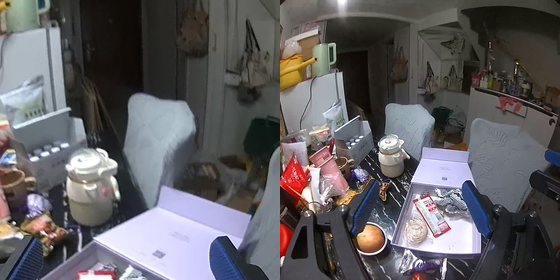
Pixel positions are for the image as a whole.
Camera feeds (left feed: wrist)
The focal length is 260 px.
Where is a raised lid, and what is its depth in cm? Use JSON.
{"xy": [173, 224], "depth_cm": 54.0}
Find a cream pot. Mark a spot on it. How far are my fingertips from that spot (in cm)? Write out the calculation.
Where the fingertips would meet: pixel (129, 238), depth ≈ 12.9 cm
Cream pot: pixel (89, 191), depth ≈ 51.4 cm
Ahead = object depth − fingertip depth = 51.4 − 12.9 = 38.5 cm
Right of the fingertips ≈ -7.6 cm
Down from the fingertips ≈ 1.2 cm
Total distance = √(ahead² + right² + down²) = √(38.5² + (-7.6)² + 1.2²) = 39.3 cm
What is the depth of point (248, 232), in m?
0.543
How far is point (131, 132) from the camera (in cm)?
90.8
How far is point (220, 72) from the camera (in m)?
1.796
